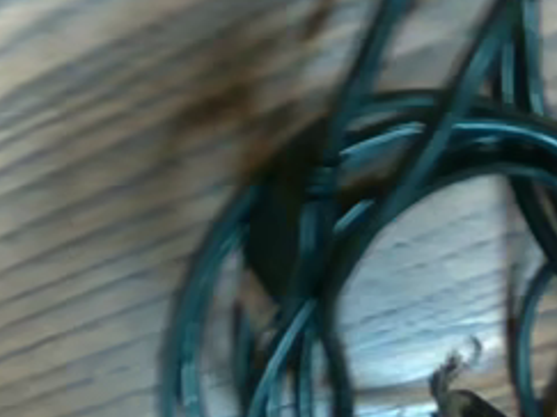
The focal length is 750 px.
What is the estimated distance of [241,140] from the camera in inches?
7.10

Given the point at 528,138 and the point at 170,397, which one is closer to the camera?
the point at 528,138

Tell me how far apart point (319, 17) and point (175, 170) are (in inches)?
1.99

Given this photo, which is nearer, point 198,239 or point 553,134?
point 553,134

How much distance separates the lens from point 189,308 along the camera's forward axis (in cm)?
18.6

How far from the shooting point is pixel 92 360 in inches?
7.74

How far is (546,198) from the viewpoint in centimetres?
18.0

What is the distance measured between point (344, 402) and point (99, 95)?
3.95 inches

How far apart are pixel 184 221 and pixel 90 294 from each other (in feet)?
0.105

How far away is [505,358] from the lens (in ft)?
0.659

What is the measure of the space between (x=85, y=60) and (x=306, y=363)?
0.092 metres

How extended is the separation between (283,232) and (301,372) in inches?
1.46

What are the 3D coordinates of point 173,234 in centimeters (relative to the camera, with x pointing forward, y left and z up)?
(18.7, 2.7, -0.7)

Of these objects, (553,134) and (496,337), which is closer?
(553,134)

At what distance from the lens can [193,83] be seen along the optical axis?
0.175 metres

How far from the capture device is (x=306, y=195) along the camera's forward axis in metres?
0.173

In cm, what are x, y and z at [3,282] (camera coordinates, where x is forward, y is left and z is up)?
(18.9, 7.1, -1.9)

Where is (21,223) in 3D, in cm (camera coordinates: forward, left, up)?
(18.4, 6.5, -0.4)

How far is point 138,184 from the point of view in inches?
7.19

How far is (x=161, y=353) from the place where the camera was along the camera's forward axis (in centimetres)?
19.7

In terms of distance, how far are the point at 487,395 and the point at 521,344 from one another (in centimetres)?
1.8
